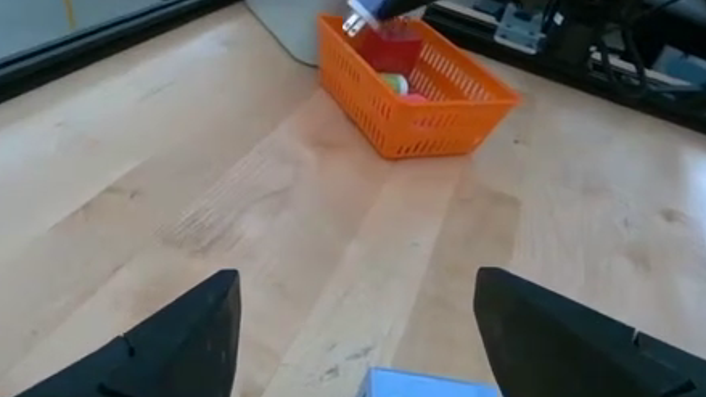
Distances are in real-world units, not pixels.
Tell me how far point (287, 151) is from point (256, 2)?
251mm

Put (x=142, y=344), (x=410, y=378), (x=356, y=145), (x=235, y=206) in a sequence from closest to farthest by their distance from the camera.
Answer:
(x=142, y=344) < (x=410, y=378) < (x=235, y=206) < (x=356, y=145)

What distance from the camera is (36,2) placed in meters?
2.259

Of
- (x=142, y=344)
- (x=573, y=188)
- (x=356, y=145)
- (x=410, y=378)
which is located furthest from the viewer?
(x=573, y=188)

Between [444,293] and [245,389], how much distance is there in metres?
0.128

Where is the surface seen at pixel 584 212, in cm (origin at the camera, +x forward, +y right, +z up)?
(40.5, 17.2, -1.1)

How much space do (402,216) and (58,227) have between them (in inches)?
8.08

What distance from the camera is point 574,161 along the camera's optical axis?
1.540 ft

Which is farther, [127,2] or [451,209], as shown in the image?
[127,2]

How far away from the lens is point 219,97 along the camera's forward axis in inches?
16.04

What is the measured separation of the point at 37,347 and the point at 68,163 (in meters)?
0.133

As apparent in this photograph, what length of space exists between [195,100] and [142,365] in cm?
35.7

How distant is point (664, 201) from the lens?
17.71 inches

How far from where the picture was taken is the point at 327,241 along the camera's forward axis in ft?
1.013

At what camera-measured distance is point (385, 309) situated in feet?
0.913

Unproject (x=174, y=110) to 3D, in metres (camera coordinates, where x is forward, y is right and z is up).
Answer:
(0.377, -0.133, 0.066)

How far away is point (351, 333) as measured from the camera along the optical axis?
260 mm

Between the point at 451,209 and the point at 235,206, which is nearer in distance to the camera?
the point at 235,206

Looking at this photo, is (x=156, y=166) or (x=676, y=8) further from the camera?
(x=676, y=8)

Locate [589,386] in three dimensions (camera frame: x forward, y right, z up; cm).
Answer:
(7.3, 3.2, -2.5)

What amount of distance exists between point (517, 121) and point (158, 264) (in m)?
0.368

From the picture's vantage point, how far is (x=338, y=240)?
1.021ft

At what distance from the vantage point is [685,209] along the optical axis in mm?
449
